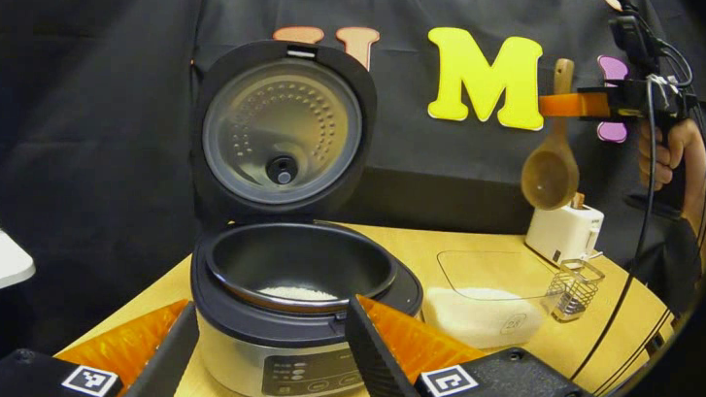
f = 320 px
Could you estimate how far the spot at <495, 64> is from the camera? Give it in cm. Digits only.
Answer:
67.8
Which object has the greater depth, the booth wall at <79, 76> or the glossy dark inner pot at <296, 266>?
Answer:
booth wall
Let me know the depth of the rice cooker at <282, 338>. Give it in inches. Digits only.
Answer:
7.1
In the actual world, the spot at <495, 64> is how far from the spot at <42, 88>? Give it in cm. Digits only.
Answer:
117.3
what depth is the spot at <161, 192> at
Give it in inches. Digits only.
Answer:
30.8
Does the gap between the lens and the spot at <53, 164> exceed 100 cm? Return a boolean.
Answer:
false
